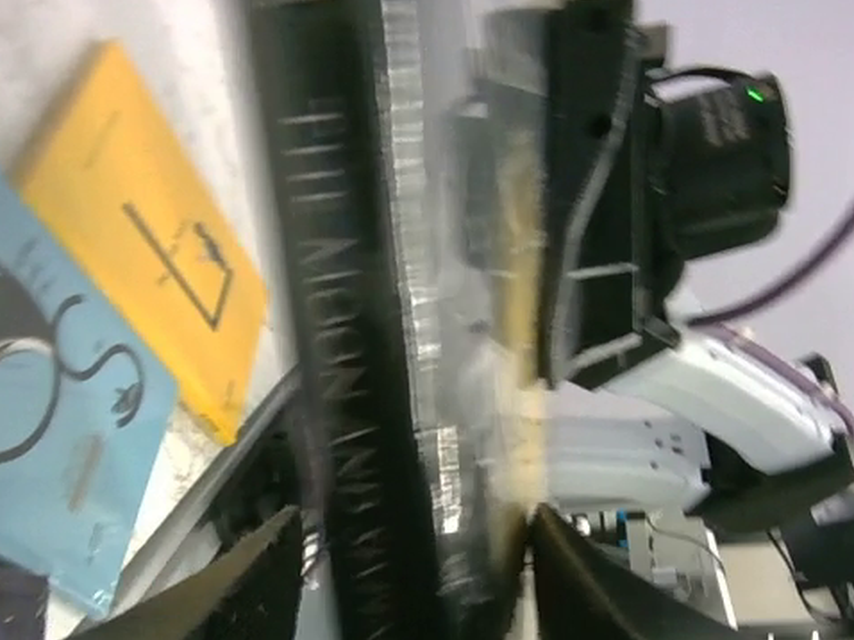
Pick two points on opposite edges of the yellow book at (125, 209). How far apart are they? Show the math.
Actual size ≈ 22.1 cm
Edges: (61, 102), (242, 406)
Size in pixels = √((242 − 61)² + (406 − 102)²) = 354 px
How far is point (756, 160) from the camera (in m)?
0.264
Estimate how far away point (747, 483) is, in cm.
48.4
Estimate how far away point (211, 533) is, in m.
0.472
